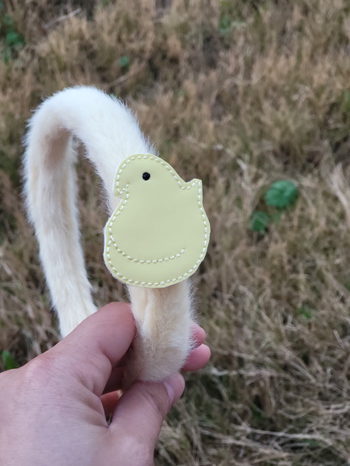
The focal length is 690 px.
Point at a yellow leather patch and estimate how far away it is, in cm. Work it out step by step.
Pixel: (155, 225)
Endpoints: (153, 155), (156, 286)
Apparent span = sqrt((156 - 153)**2 + (286 - 155)**2) = 131 px
Real span ~ 5.8 cm
Distance = focal length * real span / apparent span = 690 * 5.8 / 131 = 30.5 cm
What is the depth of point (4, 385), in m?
0.338
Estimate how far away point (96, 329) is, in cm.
35.6
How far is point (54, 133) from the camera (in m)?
0.375
